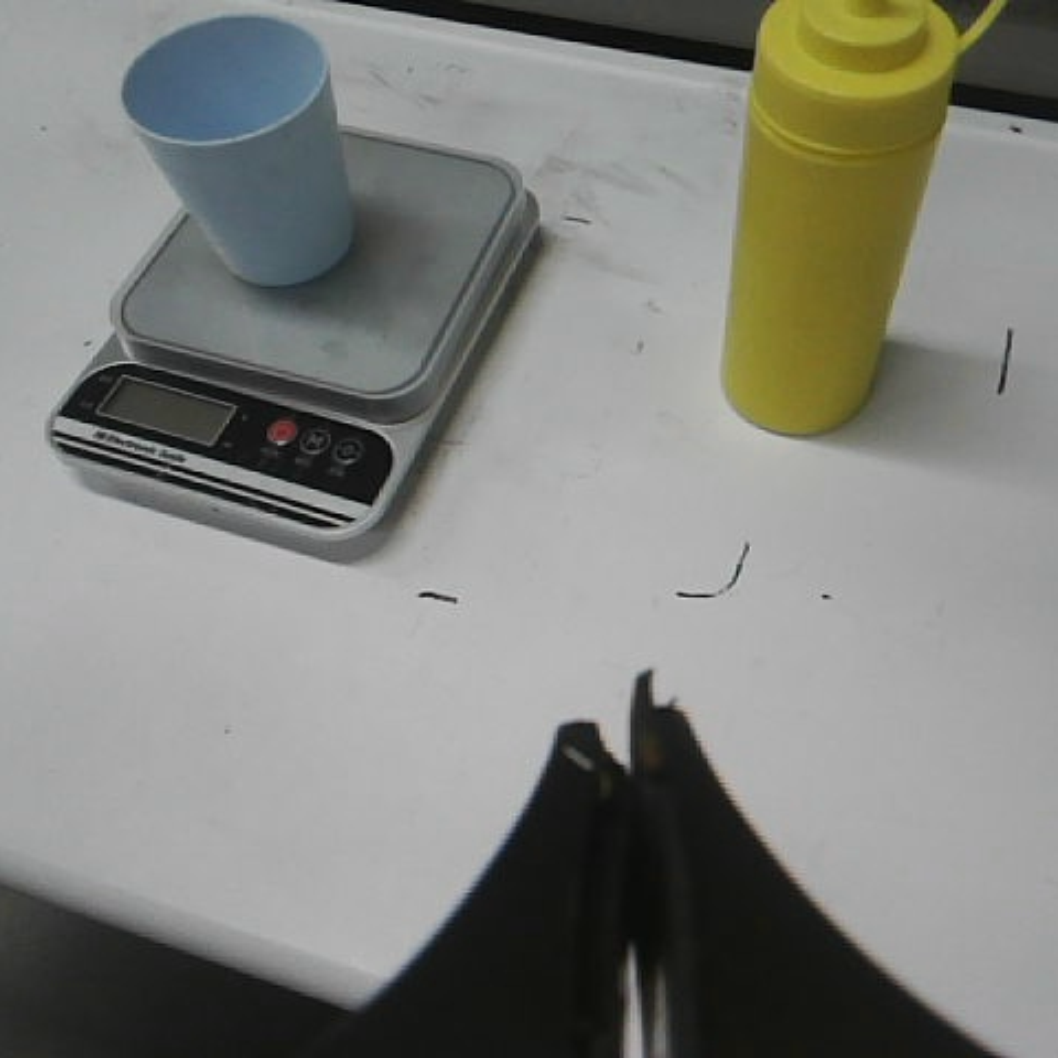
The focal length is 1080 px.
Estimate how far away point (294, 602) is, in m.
0.417
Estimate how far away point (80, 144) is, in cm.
57.1
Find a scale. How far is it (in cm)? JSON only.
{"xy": [272, 413], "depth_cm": 43.9}
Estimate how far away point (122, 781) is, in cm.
38.0
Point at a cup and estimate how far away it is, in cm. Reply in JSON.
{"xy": [228, 100], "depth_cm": 43.2}
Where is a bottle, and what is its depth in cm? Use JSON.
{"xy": [849, 87], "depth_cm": 31.8}
